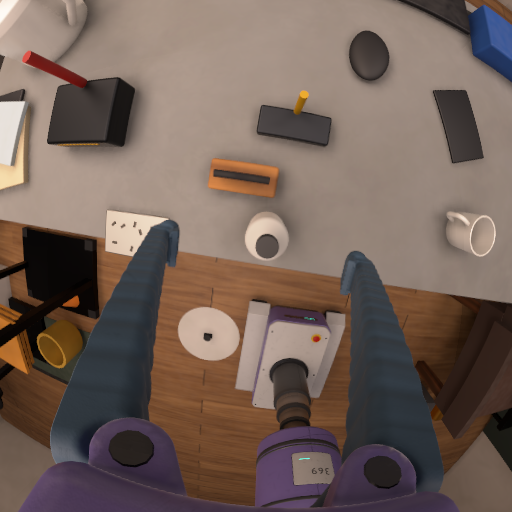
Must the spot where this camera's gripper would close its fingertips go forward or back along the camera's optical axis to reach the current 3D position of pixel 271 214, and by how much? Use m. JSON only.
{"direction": "forward", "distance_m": 0.162}

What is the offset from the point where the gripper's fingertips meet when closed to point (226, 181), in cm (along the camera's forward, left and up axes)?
(17.9, 6.2, 13.8)

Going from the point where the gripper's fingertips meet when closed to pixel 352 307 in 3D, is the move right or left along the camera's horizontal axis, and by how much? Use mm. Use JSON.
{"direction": "right", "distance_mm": 71}

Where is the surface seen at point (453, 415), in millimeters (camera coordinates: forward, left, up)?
(900, -992, -801)

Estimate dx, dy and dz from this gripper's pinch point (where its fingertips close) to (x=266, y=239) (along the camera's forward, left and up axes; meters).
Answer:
(0.051, -0.007, 0.020)

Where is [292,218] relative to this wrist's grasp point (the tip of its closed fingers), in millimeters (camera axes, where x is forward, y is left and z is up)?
(222, -67, 73)

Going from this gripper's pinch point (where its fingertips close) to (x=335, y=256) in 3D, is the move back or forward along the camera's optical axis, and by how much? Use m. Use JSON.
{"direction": "forward", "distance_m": 0.238}

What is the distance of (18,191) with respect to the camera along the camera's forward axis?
1.714ft

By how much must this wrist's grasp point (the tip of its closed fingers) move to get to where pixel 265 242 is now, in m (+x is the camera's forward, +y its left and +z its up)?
(0.052, -0.006, 0.016)

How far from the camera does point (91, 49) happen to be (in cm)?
43.0

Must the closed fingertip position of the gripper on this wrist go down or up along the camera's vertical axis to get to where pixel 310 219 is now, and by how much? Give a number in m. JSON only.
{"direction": "up", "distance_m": 0.072}

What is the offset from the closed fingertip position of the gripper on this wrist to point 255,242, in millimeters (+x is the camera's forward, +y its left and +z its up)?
(89, 7, 18)

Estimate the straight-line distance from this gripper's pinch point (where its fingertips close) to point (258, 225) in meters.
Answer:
0.106

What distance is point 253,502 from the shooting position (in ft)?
6.550

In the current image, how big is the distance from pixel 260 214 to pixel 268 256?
0.137m

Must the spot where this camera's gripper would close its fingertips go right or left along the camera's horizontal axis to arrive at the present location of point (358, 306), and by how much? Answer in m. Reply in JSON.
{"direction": "right", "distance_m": 0.065}

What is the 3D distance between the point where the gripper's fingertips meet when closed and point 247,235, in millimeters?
112

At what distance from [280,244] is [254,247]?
0.039 m

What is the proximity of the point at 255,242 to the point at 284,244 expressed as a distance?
47 millimetres

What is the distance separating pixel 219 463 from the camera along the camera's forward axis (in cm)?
178.6
